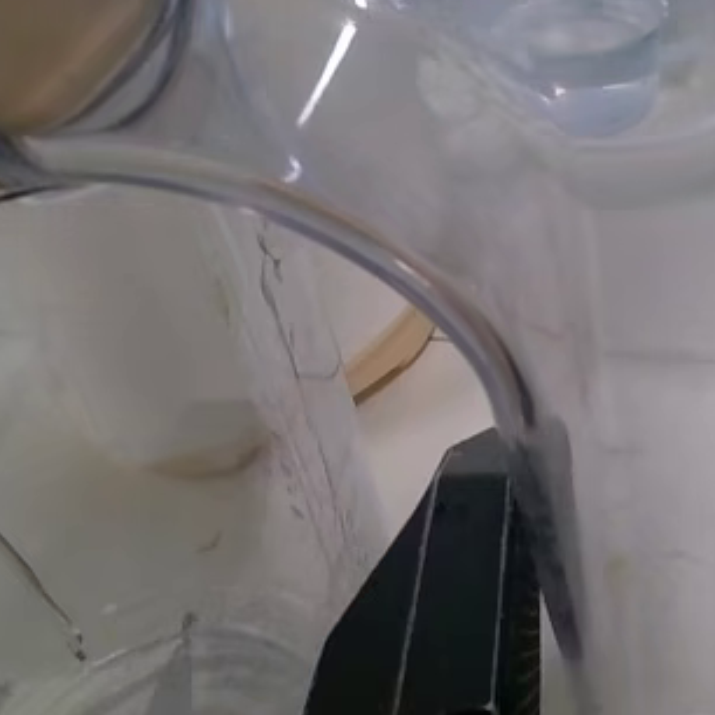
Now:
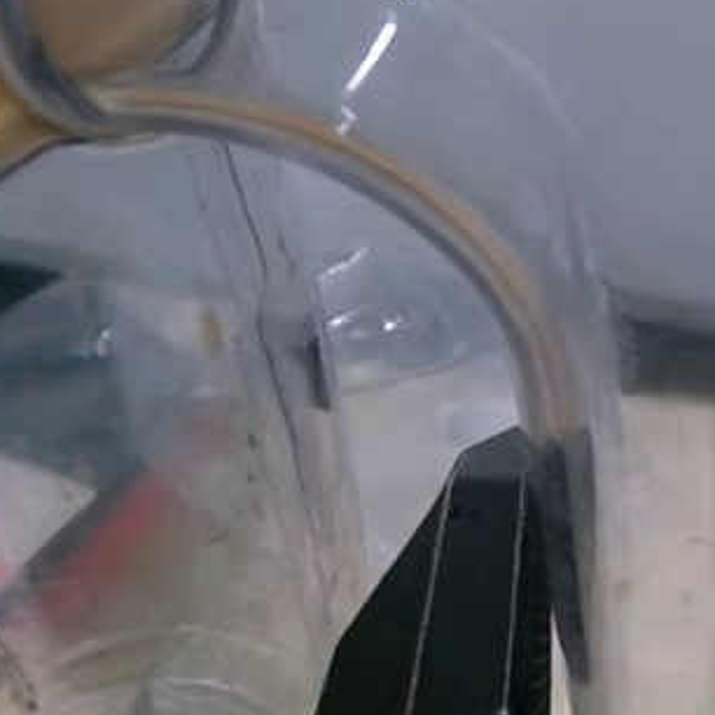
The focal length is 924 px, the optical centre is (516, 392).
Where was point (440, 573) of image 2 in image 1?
on the gripper
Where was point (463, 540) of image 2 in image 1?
on the gripper
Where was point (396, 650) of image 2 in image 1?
on the gripper
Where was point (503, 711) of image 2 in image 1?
on the gripper
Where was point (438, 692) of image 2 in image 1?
on the gripper
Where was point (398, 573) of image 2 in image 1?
on the gripper
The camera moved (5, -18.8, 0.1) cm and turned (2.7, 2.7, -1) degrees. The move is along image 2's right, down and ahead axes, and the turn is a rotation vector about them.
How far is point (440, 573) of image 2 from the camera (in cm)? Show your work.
Same point in image 1: it moves with the camera, so can't triangulate
Depth by eye: about 6.8 cm
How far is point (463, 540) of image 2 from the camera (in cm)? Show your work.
Same point in image 1: it moves with the camera, so can't triangulate
Depth by eye: about 7.0 cm
